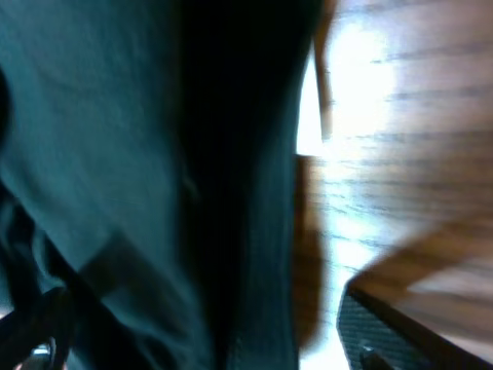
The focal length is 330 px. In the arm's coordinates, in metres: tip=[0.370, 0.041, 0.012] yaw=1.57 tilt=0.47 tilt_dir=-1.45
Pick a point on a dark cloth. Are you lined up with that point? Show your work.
Dark cloth: at (89, 117)
Going straight down, the gripper lands at: (205, 305)
Gap right in the image: about -0.036 m
Gap up in the image: about 0.049 m
Image right, in the arm's axes = (cos(yaw), sin(yaw)) = (cos(1.57), sin(1.57)) = (0.001, 1.000)
Image up, in the arm's axes = (-sin(yaw), cos(yaw)) = (-1.000, 0.001)
Move = gap right * image right + gap up * image up = -0.036 * (0.001, 1.000) + 0.049 * (-1.000, 0.001) = (-0.049, -0.036) m
Goal = tip + move = (0.370, 0.041) + (-0.049, -0.036) = (0.321, 0.005) m
Length of the move = sqrt((-0.049)^2 + (-0.036)^2) = 0.061 m
Lined up (within 0.02 m)? 0.061 >= 0.02, so no
